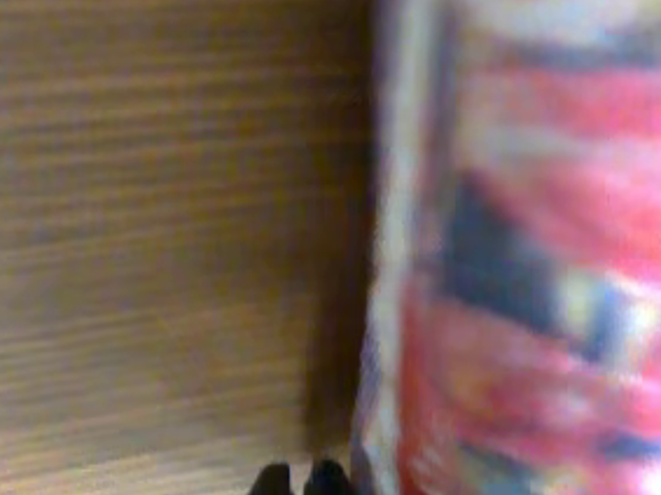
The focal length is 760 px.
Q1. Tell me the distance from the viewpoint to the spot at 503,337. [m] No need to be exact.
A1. 0.08

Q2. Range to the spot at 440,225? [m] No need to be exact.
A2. 0.08

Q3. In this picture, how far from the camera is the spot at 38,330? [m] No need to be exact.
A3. 0.09

